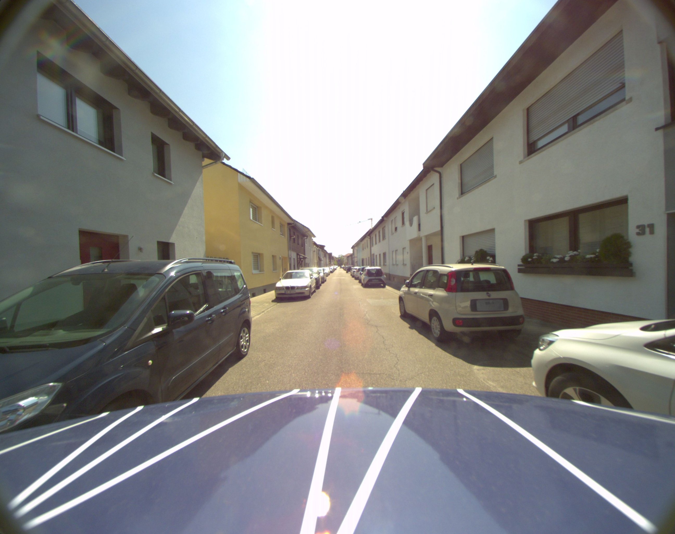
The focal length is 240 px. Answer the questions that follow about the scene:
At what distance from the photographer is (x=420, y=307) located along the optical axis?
5.42 meters

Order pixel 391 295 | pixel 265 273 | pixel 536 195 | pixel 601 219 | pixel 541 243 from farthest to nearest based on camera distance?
pixel 265 273 > pixel 391 295 > pixel 541 243 > pixel 536 195 > pixel 601 219

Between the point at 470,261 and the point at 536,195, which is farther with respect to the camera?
the point at 470,261

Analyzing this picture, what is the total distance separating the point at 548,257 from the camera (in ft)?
20.0

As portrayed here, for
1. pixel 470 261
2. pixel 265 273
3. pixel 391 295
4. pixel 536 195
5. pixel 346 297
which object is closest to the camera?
pixel 536 195

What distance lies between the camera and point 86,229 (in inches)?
178

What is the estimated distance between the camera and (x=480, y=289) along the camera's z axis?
483cm

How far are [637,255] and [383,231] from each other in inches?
909

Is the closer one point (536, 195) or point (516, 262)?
point (536, 195)

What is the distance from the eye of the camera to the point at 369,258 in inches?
1543

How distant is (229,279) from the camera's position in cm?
406

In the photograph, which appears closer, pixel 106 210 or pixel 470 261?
pixel 106 210

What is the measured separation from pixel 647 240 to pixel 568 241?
1948 mm

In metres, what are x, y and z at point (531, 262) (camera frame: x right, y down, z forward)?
(4.83, -0.17, 5.95)

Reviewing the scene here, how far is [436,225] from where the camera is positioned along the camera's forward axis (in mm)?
11850

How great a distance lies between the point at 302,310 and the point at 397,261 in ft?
44.4

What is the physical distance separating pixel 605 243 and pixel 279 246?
16965 mm

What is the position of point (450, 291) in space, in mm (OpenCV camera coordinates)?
(2096, 402, 4465)

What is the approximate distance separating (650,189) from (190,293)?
690cm

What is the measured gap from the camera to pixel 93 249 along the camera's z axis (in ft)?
15.9

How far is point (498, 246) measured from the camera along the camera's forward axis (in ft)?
23.5

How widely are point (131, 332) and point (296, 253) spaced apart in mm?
24161

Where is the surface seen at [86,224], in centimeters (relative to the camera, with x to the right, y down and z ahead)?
(-482, -85, 452)
